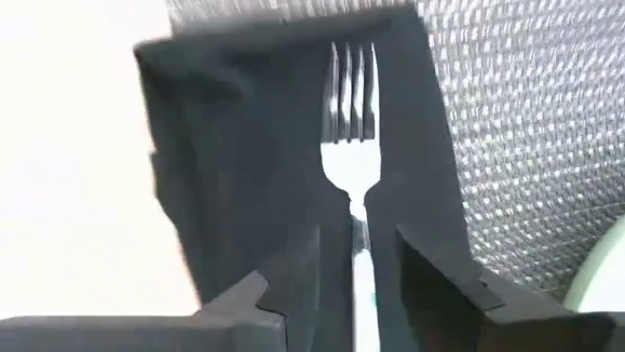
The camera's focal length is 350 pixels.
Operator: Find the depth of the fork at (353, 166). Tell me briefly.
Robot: 0.162 m from the camera.
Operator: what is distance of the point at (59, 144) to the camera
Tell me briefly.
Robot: Roughly 0.166 m.
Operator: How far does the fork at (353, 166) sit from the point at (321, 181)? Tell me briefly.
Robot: About 0.016 m.
